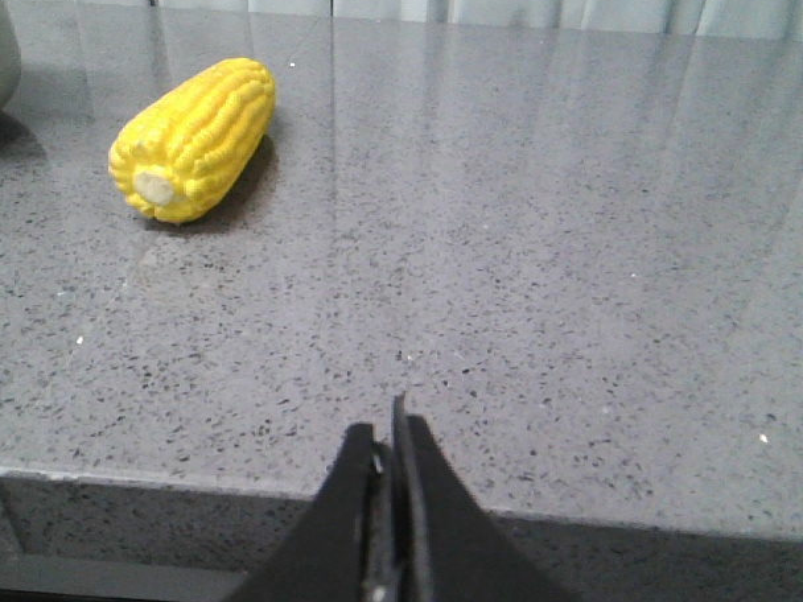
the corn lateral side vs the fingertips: Left
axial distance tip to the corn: 19.7 cm
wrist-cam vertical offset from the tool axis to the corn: 4.0 cm up
